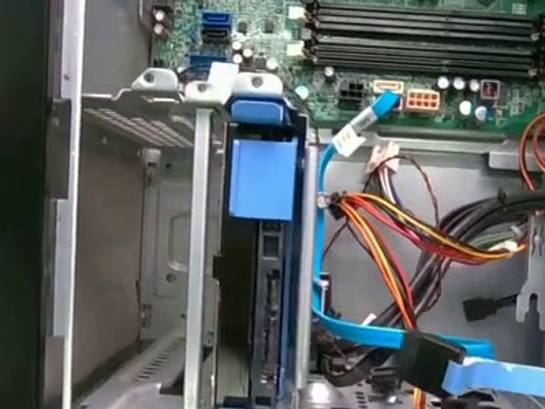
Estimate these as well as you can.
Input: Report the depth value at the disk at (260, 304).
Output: Approximately 18.9 centimetres
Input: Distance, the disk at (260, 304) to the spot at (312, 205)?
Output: Approximately 4.0 centimetres
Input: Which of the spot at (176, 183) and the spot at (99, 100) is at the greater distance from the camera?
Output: The spot at (176, 183)
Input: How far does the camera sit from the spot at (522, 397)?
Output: Approximately 26.4 centimetres
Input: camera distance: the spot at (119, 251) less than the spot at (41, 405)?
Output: No
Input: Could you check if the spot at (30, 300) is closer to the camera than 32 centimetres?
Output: Yes
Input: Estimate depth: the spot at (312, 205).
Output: Approximately 19.5 centimetres
